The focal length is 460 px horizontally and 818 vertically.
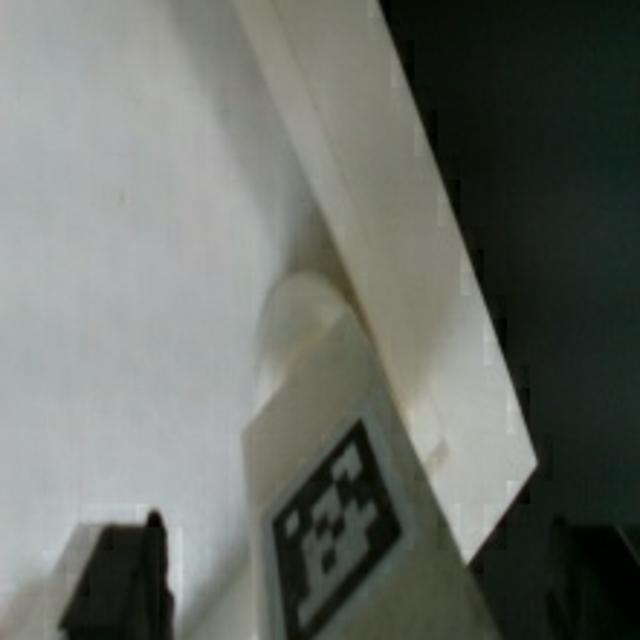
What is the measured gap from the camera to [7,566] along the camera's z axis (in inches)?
5.54

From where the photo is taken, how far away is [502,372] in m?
0.13

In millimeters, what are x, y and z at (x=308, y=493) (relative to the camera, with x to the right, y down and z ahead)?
(-2, 18, 83)

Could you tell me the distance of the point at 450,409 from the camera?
12.6 cm

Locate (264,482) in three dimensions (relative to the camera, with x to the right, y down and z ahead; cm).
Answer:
(-1.1, 1.8, 9.1)

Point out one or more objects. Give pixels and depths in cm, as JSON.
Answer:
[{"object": "leg", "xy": [340, 516], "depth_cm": 7.6}]

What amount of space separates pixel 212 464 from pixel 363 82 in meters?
0.08

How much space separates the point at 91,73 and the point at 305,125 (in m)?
0.06

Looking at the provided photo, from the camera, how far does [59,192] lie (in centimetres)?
12.9

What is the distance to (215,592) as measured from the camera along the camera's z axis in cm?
15.2

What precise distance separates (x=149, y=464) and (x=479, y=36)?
0.415 ft

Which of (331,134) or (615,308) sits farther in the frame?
(615,308)

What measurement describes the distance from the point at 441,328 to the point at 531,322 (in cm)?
5.3

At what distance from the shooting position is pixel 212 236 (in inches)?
5.37

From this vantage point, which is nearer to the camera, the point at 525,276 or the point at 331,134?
the point at 331,134

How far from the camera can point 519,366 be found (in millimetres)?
158

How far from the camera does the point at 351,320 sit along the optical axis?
10.2cm

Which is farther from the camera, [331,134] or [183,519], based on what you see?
[183,519]
